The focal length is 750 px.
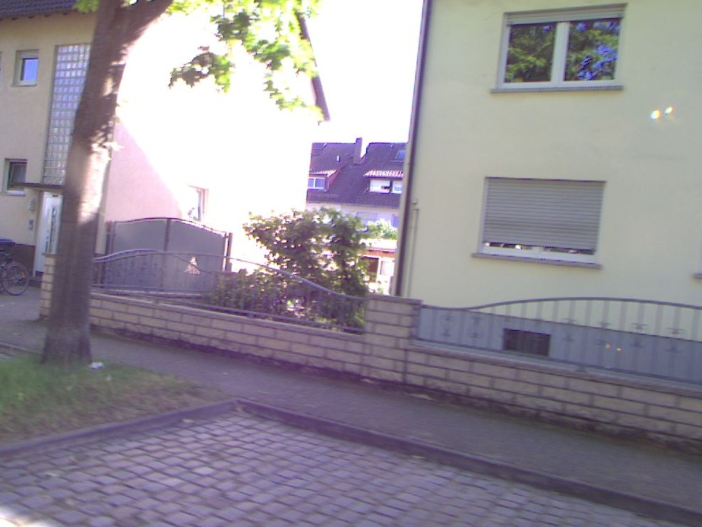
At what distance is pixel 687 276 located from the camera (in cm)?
1222

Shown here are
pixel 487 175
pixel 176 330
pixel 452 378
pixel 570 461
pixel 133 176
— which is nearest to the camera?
pixel 570 461

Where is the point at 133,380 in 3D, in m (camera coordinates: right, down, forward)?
(-2.07, 1.07, 6.89)

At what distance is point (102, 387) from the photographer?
6430mm

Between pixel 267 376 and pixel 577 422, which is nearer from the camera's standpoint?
pixel 577 422

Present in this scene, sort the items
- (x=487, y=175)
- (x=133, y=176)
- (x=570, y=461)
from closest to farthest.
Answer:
(x=570, y=461) < (x=487, y=175) < (x=133, y=176)

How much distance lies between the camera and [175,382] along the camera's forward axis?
734cm

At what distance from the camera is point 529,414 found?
8.19 m

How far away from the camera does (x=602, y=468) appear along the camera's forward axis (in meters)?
6.58

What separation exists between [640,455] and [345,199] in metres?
51.7

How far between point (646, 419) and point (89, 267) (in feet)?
18.4

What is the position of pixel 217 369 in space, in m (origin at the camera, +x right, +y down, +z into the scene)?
(-1.65, 1.25, 9.03)

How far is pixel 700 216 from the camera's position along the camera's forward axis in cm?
1221

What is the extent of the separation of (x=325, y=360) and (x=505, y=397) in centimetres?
219

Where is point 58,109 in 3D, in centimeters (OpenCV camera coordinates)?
(-747, -377, 1847)

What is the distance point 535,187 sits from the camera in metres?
13.3

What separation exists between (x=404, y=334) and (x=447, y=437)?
2079 mm

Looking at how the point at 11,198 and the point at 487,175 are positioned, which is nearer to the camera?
the point at 487,175

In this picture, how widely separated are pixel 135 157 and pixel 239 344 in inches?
393

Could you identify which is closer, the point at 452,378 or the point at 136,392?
the point at 136,392

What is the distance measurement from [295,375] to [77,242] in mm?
3417

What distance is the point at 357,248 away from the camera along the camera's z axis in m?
14.8

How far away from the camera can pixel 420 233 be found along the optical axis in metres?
14.1
